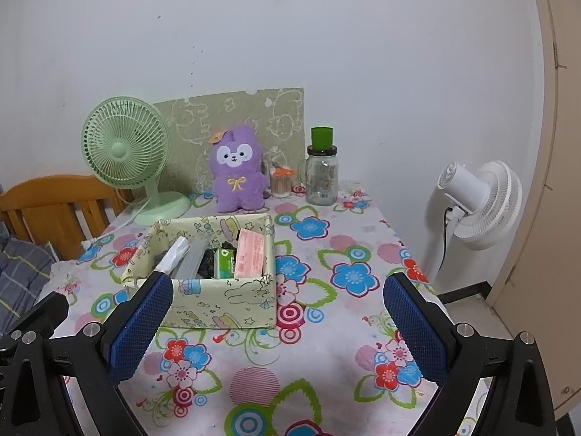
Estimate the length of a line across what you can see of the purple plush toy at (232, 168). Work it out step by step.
Physical size ≈ 12.5 cm
Opposite edges: (212, 171), (260, 165)
Size in pixels = √((260 − 212)² + (171 − 165)²) = 48 px
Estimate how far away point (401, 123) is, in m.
0.69
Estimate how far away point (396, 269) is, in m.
0.41
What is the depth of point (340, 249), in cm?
47.2
